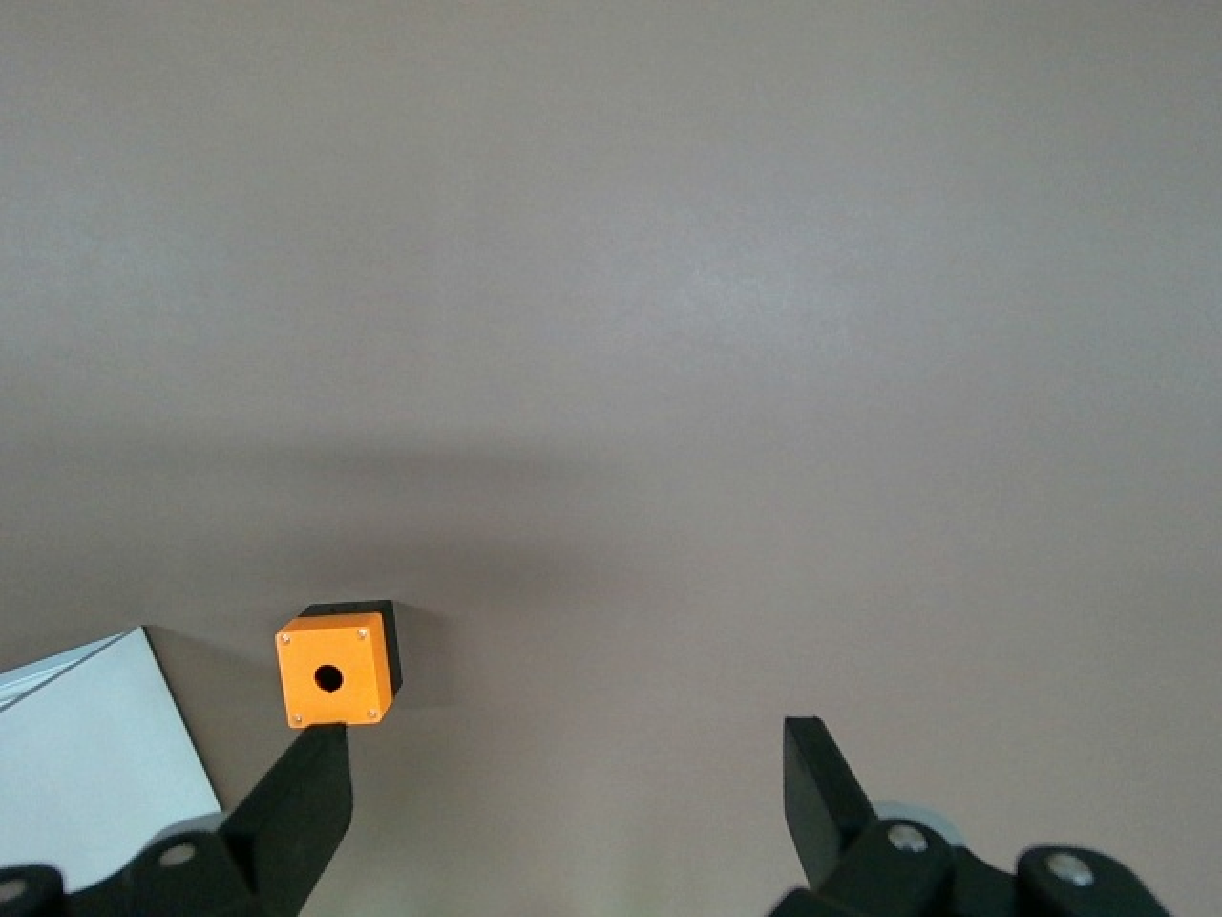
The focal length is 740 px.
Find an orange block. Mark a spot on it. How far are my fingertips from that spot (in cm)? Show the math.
Where the fingertips would meet: pixel (566, 730), depth ≈ 16.4 cm
Orange block: pixel (333, 658), depth ≈ 55.2 cm
Ahead = object depth − fingertip depth = 55.2 − 16.4 = 38.8 cm
Right of the fingertips ≈ -20.1 cm
Down from the fingertips ≈ 8.8 cm
Distance = √(ahead² + right² + down²) = √(38.8² + (-20.1)² + 8.8²) = 44.6 cm
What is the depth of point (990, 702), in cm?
63.1
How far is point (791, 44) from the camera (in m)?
0.551
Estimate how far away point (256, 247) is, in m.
0.570
